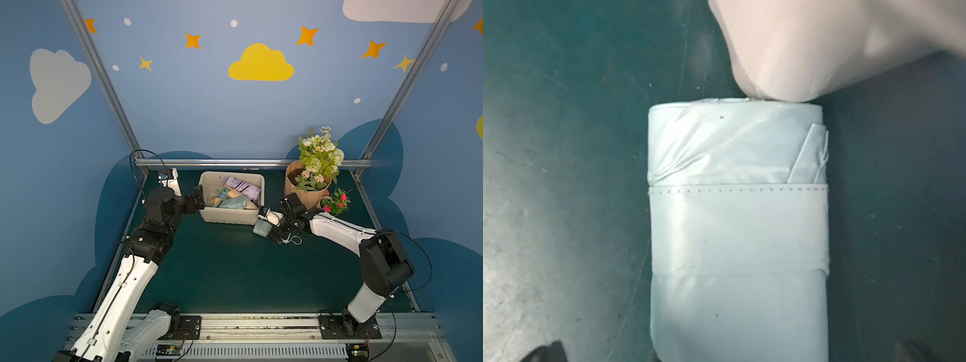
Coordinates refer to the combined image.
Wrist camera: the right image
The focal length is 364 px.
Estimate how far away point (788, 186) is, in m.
0.139
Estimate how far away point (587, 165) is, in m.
0.159
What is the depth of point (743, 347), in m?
0.129
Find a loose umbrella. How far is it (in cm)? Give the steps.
Pixel: (738, 251)
Endpoints: (650, 303), (826, 302)
Size in pixels = √((826 − 650)² + (303 − 302)²) = 176 px
Physical size ≈ 6.7 cm
Depth = focal length × physical size ÷ size in pixels = 364 × 6.7 ÷ 176 = 13.9 cm
